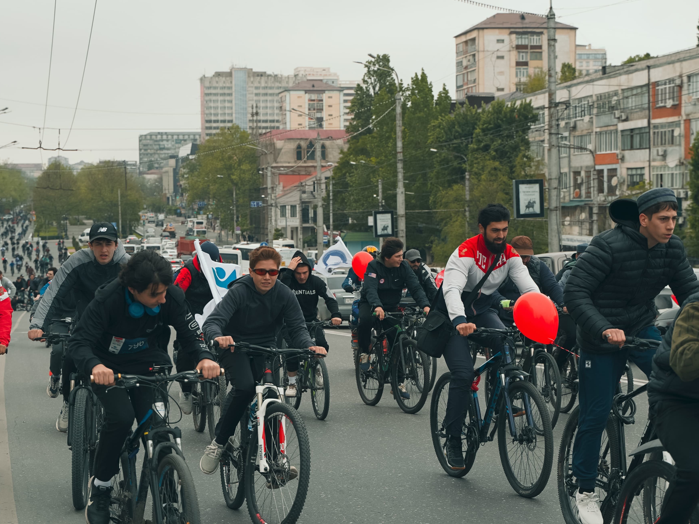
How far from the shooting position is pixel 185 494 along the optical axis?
16.2 ft

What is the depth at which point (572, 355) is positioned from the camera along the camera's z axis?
11.3 m

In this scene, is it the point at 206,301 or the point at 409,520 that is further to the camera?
the point at 206,301

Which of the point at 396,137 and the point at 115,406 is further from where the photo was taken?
the point at 396,137

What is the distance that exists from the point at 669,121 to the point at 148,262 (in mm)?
60701

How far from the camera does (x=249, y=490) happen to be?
677 centimetres

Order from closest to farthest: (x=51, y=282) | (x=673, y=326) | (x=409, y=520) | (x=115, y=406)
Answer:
(x=673, y=326) → (x=115, y=406) → (x=409, y=520) → (x=51, y=282)

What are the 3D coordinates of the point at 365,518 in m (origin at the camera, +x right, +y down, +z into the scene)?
(0.10, 1.57, 6.91)

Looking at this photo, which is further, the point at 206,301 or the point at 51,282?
the point at 206,301

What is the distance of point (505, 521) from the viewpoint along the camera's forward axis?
6.70 meters

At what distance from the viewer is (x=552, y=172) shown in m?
28.9

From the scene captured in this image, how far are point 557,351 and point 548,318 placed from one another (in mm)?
5087

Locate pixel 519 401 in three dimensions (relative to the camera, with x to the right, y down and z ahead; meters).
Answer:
(1.07, 0.88, 7.16)

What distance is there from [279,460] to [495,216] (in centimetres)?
233

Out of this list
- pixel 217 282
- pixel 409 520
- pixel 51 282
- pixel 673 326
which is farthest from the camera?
pixel 217 282

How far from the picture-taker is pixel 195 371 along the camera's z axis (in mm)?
5857

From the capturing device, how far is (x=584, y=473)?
19.8ft

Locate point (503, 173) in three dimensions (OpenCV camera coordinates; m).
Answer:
(8.87, -5.10, 65.79)

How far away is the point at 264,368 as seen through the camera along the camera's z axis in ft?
23.0

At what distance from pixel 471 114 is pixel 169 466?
240 feet

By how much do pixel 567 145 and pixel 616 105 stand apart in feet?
106

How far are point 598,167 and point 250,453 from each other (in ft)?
217

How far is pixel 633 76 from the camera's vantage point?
66.4 meters
